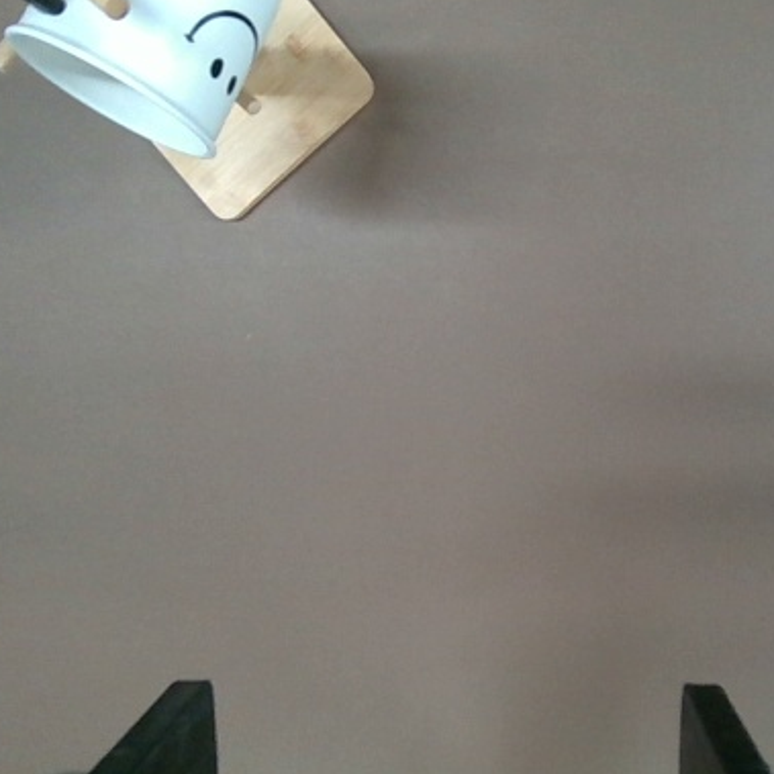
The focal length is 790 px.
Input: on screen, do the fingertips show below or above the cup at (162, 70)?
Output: below
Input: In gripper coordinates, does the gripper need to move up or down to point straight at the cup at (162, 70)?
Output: up
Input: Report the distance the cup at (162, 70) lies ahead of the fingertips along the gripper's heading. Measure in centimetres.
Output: 17.7
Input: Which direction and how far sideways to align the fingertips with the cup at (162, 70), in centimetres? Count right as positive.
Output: -12.9
